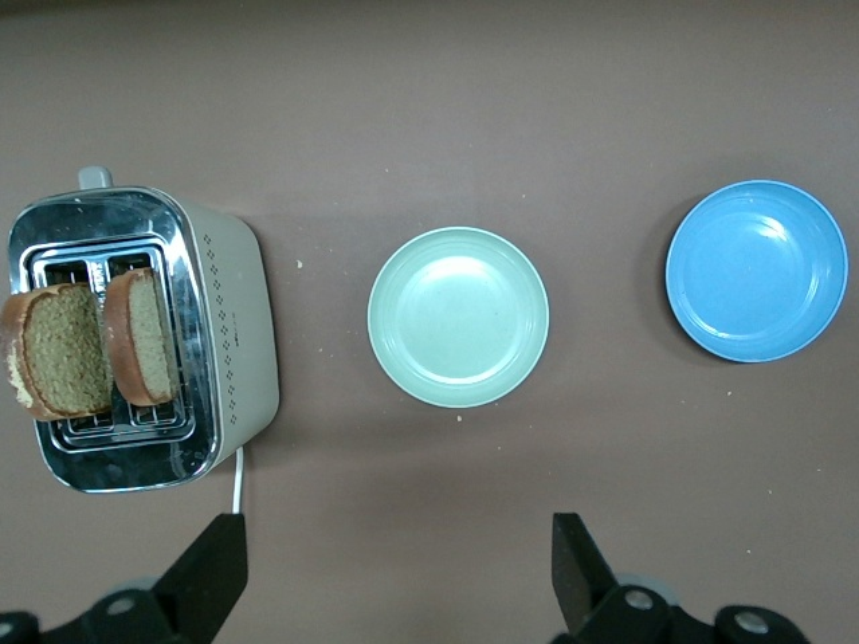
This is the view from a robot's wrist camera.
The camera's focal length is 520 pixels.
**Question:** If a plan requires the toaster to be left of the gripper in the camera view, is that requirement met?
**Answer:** yes

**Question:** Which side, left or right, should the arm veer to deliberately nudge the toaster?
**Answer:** left

